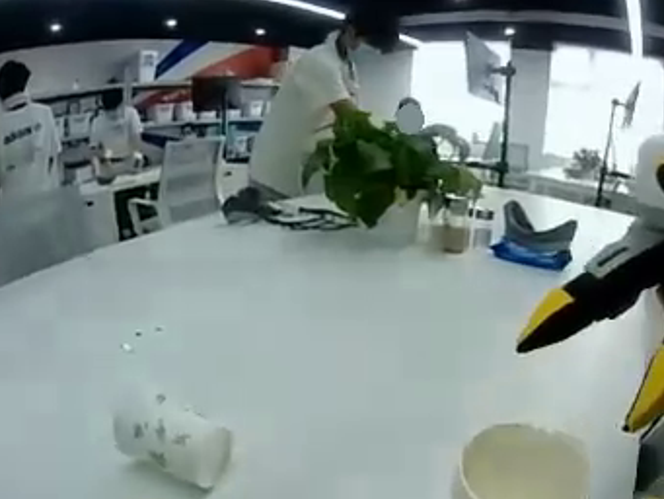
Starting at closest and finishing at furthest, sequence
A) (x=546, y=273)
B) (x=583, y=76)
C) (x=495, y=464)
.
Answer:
(x=495, y=464), (x=546, y=273), (x=583, y=76)

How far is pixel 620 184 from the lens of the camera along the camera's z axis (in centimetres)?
291.3

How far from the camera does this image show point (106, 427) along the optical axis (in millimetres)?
357

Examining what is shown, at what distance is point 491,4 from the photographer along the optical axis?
4417 millimetres

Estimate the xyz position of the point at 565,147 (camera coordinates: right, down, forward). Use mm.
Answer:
(2941, -1453, 4650)

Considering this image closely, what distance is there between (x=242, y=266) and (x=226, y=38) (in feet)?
19.395

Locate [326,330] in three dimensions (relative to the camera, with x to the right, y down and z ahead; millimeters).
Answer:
(-9, 109, 554)

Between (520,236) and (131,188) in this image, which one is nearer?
(520,236)

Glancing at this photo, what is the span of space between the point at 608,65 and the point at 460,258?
5.309m

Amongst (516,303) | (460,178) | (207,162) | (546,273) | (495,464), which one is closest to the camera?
(495,464)

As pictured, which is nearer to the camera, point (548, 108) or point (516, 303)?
point (516, 303)

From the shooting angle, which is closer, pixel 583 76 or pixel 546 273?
pixel 546 273

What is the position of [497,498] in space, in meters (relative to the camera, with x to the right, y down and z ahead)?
(0.084, 0.130, 0.176)

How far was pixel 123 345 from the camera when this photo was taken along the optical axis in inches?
20.53

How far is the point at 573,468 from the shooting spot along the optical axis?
0.167 metres

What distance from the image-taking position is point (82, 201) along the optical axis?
100.0cm

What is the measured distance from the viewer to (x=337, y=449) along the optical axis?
0.334 meters

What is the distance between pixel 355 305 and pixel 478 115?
5273 millimetres

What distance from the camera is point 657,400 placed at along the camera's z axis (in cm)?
13.8

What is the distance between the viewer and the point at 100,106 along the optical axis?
4.269 meters

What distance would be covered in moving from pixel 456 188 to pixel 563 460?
0.740 metres

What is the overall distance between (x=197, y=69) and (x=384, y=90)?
2.860m

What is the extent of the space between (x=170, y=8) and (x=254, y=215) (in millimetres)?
4717
